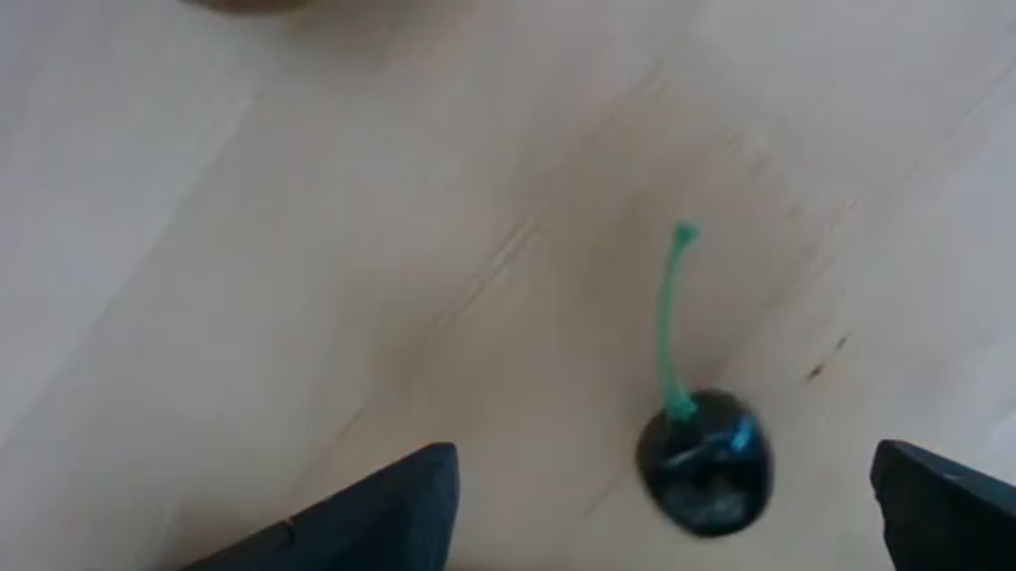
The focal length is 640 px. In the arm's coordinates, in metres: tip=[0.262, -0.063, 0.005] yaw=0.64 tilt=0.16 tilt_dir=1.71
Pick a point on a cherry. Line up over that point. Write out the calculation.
Cherry: at (705, 466)
Where the gripper would land: (647, 467)
Error right in the image: about 0.009 m
Error up in the image: about 0.002 m
Image right, in the arm's axes = (cos(yaw), sin(yaw)) = (cos(0.64), sin(0.64)) = (0.802, 0.597)
Image up, in the arm's axes = (-sin(yaw), cos(yaw)) = (-0.597, 0.802)
Move = error right * image right + error up * image up = 0.009 * (0.802, 0.597) + 0.002 * (-0.597, 0.802) = (0.006, 0.007) m
New position = tip + move = (0.262, -0.063) + (0.006, 0.007) = (0.268, -0.056) m
Distance to move = sqrt(0.006^2 + 0.007^2) = 0.009 m
Lined up before moving (within 0.02 m)? 0.009 < 0.02, so yes
